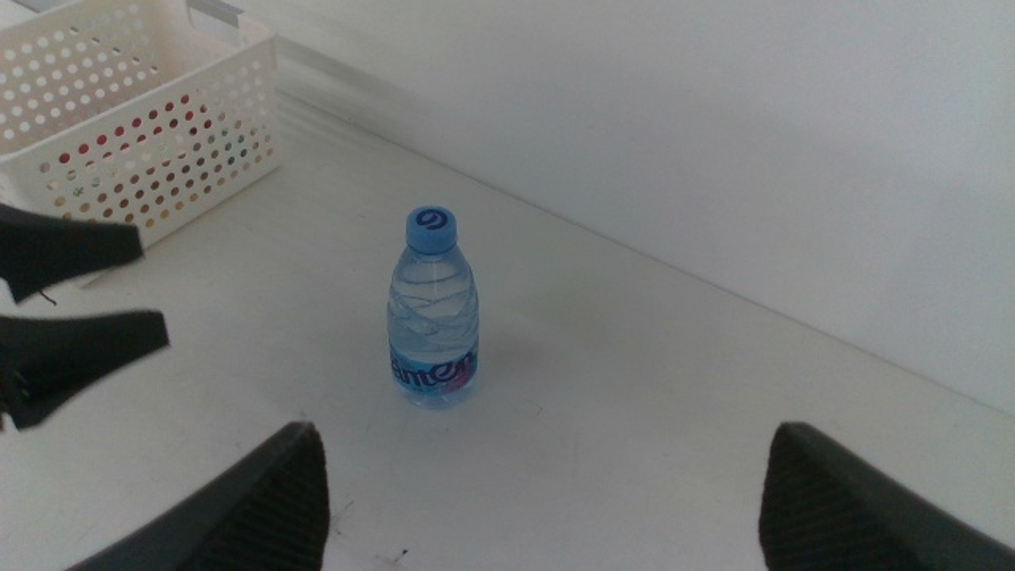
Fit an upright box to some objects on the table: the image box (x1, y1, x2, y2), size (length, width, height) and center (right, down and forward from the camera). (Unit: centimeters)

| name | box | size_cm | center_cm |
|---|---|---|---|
| clear plastic water bottle | [387, 206, 479, 408] | [6.0, 4.0, 16.4] | [-5.0, 2.8, 49.1] |

